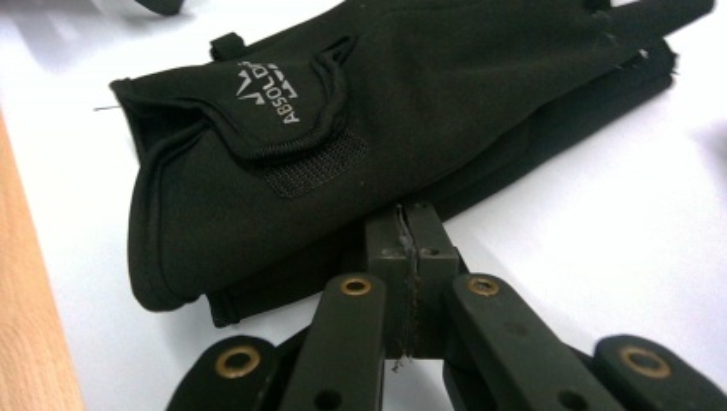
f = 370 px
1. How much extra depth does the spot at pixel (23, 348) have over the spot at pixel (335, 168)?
0.023 m
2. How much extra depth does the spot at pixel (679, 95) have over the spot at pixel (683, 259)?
0.031 m
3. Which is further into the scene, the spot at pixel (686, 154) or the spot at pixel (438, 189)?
the spot at pixel (686, 154)
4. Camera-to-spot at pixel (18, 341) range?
0.111 m
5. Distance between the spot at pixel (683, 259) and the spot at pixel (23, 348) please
0.197 m
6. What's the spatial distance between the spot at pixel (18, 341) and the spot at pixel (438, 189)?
0.133 m
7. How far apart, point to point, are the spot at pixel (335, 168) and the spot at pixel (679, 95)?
0.140 m
